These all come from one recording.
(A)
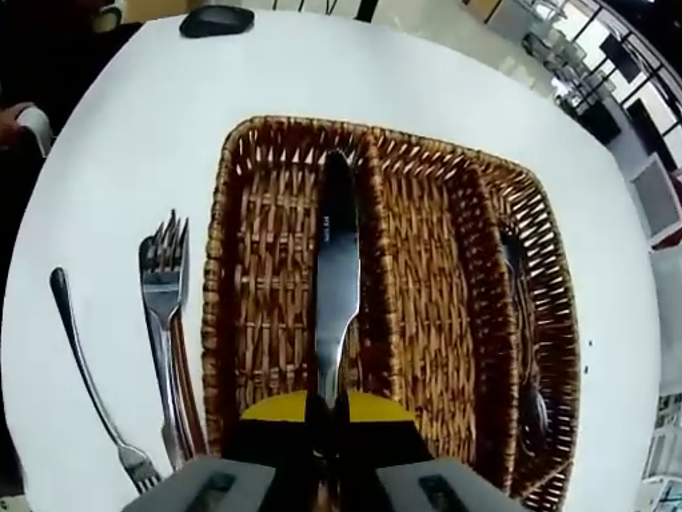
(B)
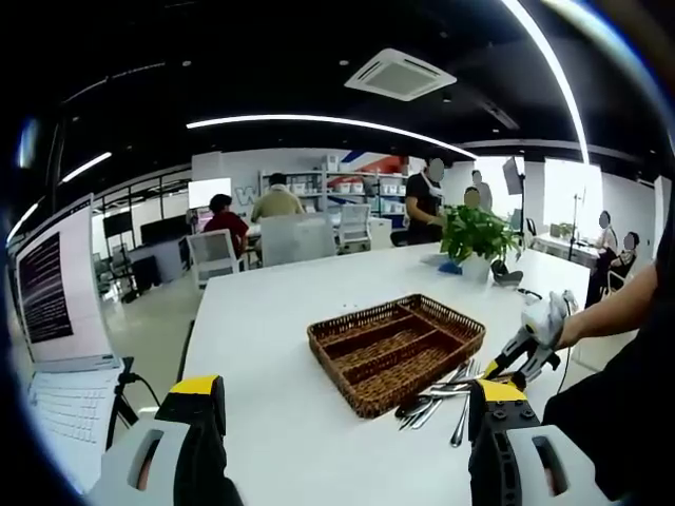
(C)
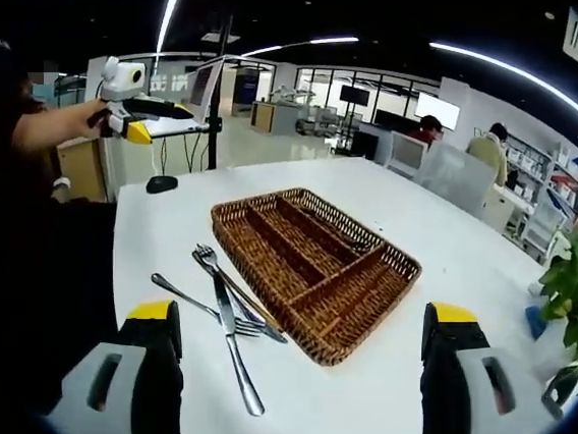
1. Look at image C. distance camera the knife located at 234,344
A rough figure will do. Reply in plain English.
Relative to the camera, the knife located at 234,344 sits at a depth of 24cm.
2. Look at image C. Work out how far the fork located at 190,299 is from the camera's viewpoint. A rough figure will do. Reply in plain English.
The fork located at 190,299 is at a depth of 28cm.
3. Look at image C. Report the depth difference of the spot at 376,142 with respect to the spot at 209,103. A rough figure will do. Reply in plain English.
Relative to the spot at 209,103, the spot at 376,142 is further back by 356cm.
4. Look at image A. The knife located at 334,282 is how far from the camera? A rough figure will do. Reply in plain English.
The knife located at 334,282 is at a depth of 13cm.
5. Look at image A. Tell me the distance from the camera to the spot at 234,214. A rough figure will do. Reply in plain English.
The scene depth at the spot at 234,214 is 16cm.
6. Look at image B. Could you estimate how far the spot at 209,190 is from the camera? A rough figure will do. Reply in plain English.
As far as I can tell, the spot at 209,190 is 229cm from the camera.
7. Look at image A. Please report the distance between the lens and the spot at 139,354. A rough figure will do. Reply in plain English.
The image puts the spot at 139,354 at a depth of 13cm.
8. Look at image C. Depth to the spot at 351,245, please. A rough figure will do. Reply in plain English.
The depth of the spot at 351,245 is 43cm.
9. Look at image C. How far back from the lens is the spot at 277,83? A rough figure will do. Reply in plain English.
The spot at 277,83 appears at a camera distance of 568cm.
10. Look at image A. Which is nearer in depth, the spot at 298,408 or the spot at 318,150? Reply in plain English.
Looking at the spot at 298,408 and the spot at 318,150, what sits nearer the lens is the spot at 298,408.
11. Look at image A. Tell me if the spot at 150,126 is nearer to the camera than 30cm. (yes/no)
Yes
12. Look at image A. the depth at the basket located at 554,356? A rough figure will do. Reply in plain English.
The camera is separated from the basket located at 554,356 by 18cm.
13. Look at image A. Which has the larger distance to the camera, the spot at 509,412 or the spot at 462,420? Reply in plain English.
Between the spot at 509,412 and the spot at 462,420, the greater distance from the camera belongs to the spot at 462,420.
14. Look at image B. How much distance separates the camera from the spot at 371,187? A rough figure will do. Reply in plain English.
The spot at 371,187 appears at a camera distance of 453cm.
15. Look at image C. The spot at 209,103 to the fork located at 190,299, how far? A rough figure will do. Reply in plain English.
Measured point to point, the spot at 209,103 and the fork located at 190,299 are 61cm apart.
